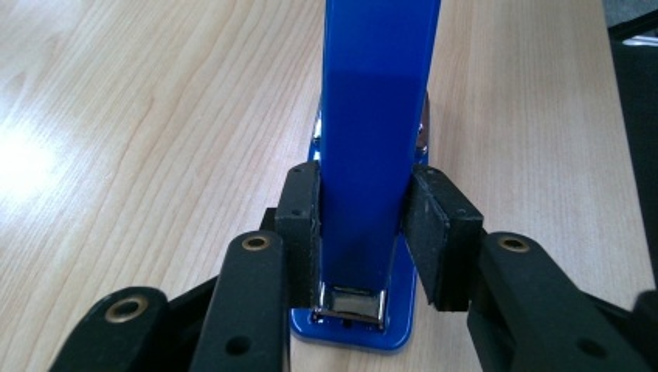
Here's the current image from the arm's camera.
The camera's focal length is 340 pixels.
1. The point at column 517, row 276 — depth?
About 61 mm
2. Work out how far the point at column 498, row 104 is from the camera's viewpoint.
About 183 mm
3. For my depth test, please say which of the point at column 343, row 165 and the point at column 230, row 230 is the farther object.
The point at column 230, row 230
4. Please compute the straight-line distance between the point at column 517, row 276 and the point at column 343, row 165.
About 47 mm
